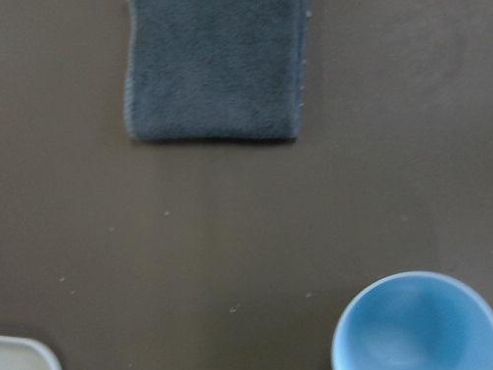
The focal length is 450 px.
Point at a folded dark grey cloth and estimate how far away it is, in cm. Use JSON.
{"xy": [217, 69], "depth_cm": 31.2}
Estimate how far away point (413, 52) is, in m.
0.30
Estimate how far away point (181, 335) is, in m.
0.32
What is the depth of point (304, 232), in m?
0.31
